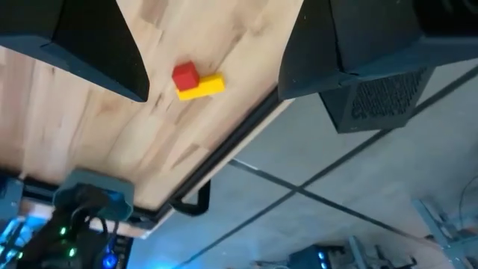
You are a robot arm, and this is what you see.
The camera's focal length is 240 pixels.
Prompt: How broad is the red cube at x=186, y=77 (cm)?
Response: About 3.7 centimetres

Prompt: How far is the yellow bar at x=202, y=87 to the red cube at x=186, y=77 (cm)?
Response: About 3.3 centimetres

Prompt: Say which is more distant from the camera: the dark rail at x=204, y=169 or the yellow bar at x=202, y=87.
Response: The dark rail

